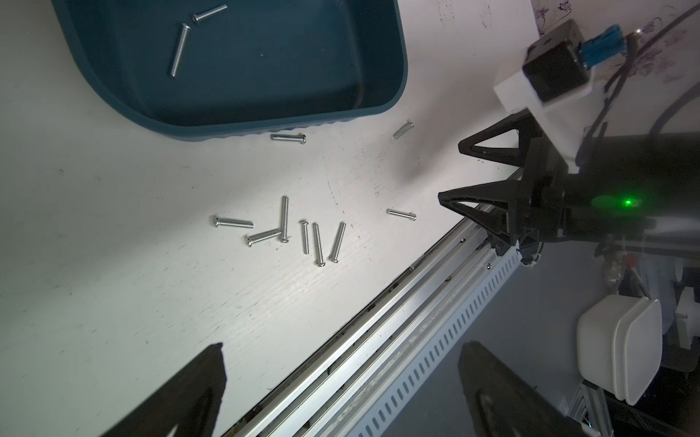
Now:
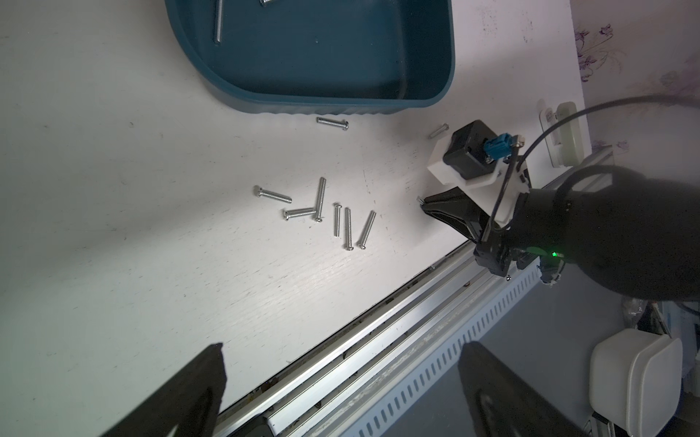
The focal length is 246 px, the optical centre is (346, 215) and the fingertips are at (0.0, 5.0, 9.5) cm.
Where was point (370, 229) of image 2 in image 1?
[341, 241]
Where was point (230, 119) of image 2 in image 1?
[175, 150]
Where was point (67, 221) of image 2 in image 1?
out of view
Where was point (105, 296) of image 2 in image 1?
[56, 359]
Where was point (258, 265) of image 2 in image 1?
[224, 297]
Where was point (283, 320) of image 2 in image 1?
[259, 348]
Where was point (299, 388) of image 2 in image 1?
[286, 410]
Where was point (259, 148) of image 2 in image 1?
[211, 175]
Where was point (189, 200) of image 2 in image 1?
[139, 242]
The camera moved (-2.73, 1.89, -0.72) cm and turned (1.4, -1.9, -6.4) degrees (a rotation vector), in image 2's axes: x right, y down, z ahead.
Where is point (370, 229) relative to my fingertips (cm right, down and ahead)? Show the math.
Same point in image 1: (341, 241)
Lens distortion: small
Without the rotation = (341, 241) rotated by (-1.4, 1.9, 6.4) degrees = (346, 247)
Shift in x = 346 − 370 = -24 px
Pixels from centre = 346 − 346 = 0 px
Depth = (focal length × move right − pixels from centre × move ahead) / shift = (246 × (-2.73) − 0 × (-0.72)) / (-24) = (-671.58 − 0) / (-24) = -671.58 / (-24) = 28.0 cm
Right of the camera = (x − centre x) × depth / focal length = (370 − 346) × 28.0 / 246 = 2.7 cm
Down from the camera = (y − centre y) × depth / focal length = (229 − 215) × 28.0 / 246 = 1.6 cm
From the fingertips = (right, down, depth) − fingertips = (2.7, 1.6, 28.0) − (0.0, 5.0, 9.5) = (2.7, -3.4, 18.5) cm
Between the fingers? no
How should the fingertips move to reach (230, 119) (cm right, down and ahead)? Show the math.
Same point in image 1: (175, 150)
Lens distortion: small
Without the rotation = (175, 150) rotated by (-1.4, 1.9, 6.4) degrees = (196, 140)
Shift in x = 196 − 230 = -34 px
Pixels from centre = 196 − 346 = -150 px
Depth = (focal length × move right − pixels from centre × move ahead) / shift = (246 × (-2.73) − (-150) × (-0.72)) / (-34) = (-671.58 − 108) / (-34) = -779.58 / (-34) = 22.9 cm
Right of the camera ≈ -10.7 cm
Down from the camera ≈ -8.4 cm
From the fingertips = (right, down, depth) − fingertips = (-10.7, -8.4, 22.9) − (0.0, 5.0, 9.5) = (-10.7, -13.4, 13.4) cm
Between the fingers? no
